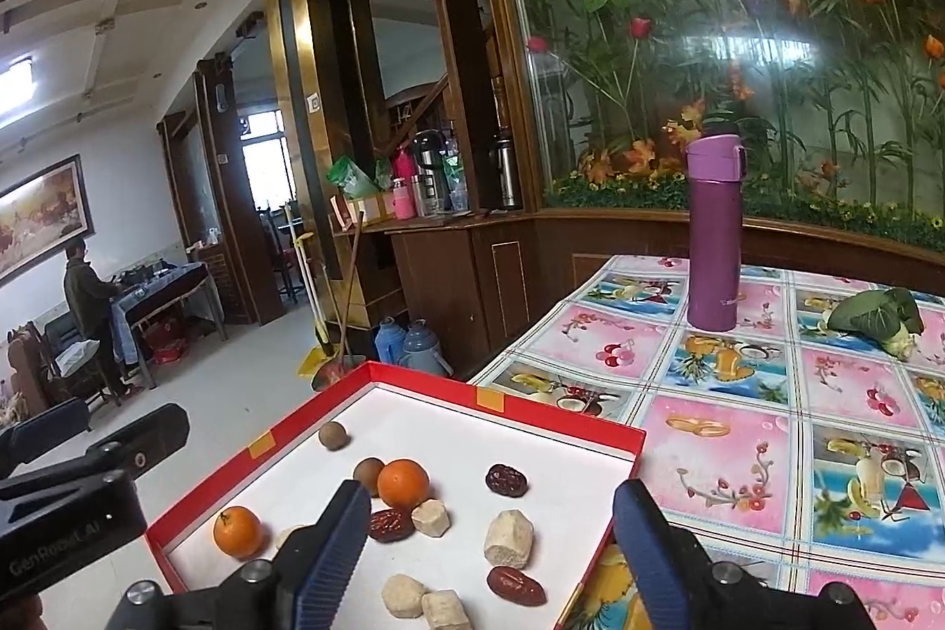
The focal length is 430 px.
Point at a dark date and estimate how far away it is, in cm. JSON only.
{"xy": [504, 479], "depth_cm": 26.9}
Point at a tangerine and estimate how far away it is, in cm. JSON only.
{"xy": [238, 529], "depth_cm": 22.6}
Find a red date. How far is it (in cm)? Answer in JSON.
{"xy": [508, 583], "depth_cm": 20.5}
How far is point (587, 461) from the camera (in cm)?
29.4
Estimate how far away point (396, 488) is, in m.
0.254
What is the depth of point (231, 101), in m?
2.566
